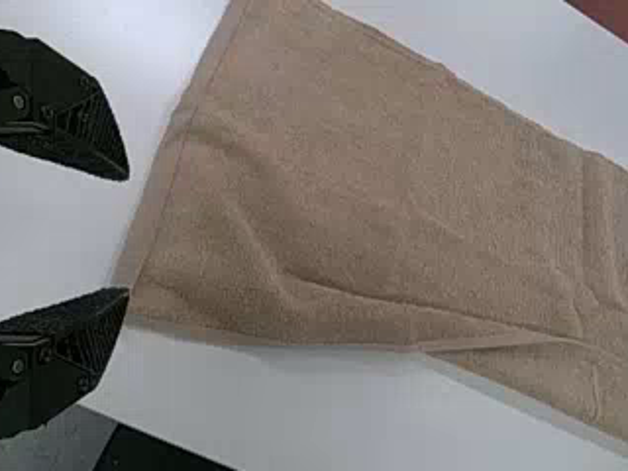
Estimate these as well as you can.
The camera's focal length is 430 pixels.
I'm trying to figure out if point (85, 234) or point (167, 136) is closer to the camera. Which? Tell me briefly.
It looks like point (85, 234) is nearer.

I'm trying to figure out if point (495, 110) or point (216, 279) is closer to the camera. Which? Tell me briefly.
It looks like point (216, 279) is nearer.

Estimate depth: point (277, 191). No need to be exact. Tell me briefly.
Somewhere near 323 millimeters.

From this vantage point, how far off is point (395, 314)? No need to be exact. Tell me briefly.
I'd estimate 316 millimeters.

Looking at this photo, what's the depth of point (238, 46)? No need to be exact. Tell me briefly.
Roughly 349 millimeters.

If you measured straight from point (238, 46) to point (85, 234) with a ruler, what would you get? No need to be exact. Tell me briefly.
Somewhere around 199 millimeters.

